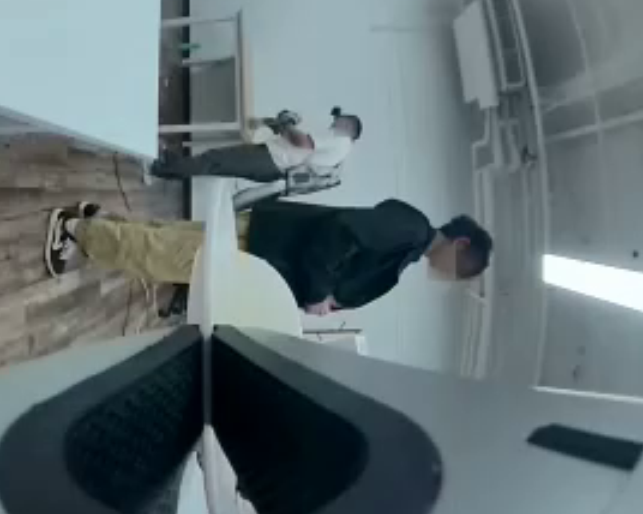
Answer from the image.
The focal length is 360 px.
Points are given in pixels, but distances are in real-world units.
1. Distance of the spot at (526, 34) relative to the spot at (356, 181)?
around 6.0 feet
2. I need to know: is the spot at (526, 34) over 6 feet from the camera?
yes
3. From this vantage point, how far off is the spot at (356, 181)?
around 10.6 feet
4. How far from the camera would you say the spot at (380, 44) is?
around 10.1 feet
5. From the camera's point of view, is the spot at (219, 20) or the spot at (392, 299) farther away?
the spot at (392, 299)
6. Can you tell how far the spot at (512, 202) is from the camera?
around 10.1 feet
